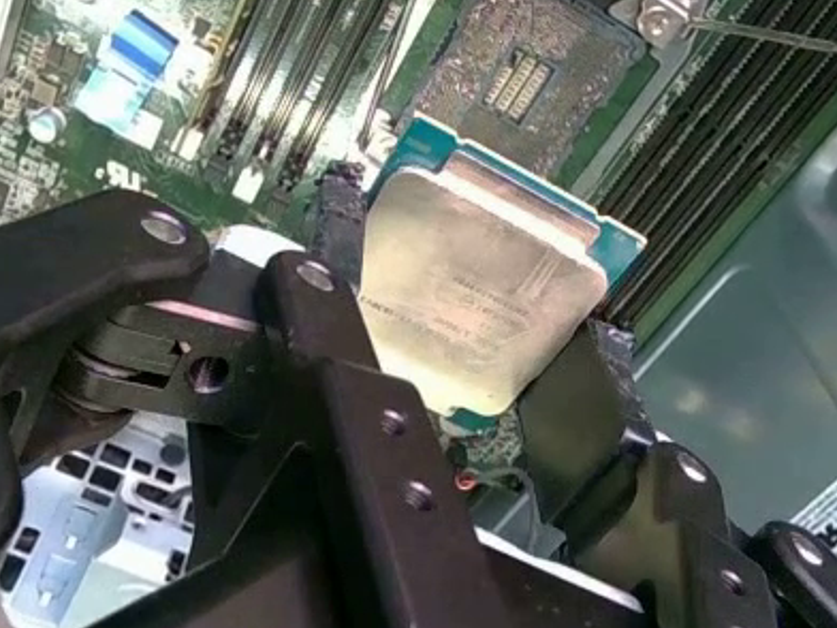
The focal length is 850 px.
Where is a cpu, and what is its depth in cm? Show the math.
Pixel: (487, 278)
Edge pixels: (365, 219), (566, 341)
Span in pixels = √((566 - 365)² + (341 - 219)²) = 235 px
Physical span ≈ 4.3 cm
Depth = focal length × physical span / span in pixels = 850 × 4.3 / 235 = 15.6 cm
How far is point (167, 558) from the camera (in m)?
0.257
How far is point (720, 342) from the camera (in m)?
0.266
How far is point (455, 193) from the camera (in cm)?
14.4
